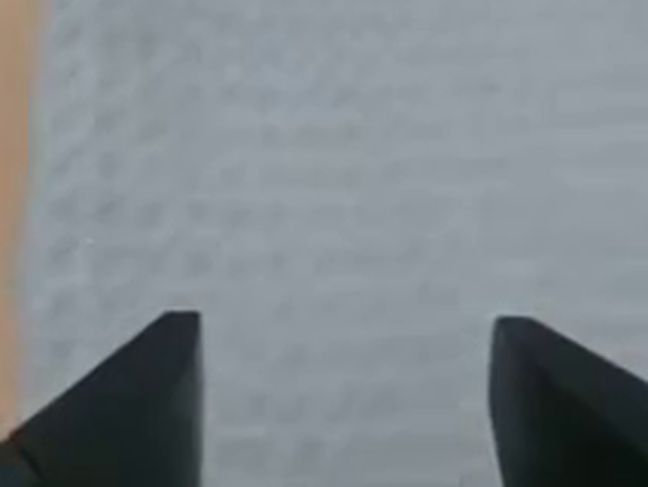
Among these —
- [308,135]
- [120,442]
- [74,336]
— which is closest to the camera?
[120,442]

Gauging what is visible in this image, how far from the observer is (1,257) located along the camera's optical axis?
0.160 metres

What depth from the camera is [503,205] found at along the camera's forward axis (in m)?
0.181

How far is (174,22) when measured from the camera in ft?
0.622

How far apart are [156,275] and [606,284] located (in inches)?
3.08

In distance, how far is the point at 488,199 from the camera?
18.2 centimetres

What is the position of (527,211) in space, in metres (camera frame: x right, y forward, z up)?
(0.036, 0.182, 0.006)

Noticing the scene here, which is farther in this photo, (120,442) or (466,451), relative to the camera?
(466,451)

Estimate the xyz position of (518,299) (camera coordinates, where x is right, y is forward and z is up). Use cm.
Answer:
(3.3, 17.2, -0.9)

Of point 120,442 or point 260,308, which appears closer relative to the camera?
point 120,442

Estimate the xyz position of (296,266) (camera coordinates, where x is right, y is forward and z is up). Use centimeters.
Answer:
(-0.5, 16.9, -0.4)

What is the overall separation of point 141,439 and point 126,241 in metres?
0.091

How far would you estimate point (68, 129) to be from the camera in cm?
17.4

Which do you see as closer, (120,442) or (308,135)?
(120,442)

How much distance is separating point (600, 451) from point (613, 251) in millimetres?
104

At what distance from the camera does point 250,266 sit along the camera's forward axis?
0.548ft

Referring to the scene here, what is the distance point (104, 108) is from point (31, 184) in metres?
0.020

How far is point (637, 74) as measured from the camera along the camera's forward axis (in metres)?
0.202

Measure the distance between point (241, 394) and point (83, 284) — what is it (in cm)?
3.2

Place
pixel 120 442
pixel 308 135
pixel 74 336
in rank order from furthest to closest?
1. pixel 308 135
2. pixel 74 336
3. pixel 120 442

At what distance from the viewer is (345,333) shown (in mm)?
164

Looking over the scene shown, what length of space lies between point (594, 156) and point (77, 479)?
142 millimetres

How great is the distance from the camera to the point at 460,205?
7.08 inches
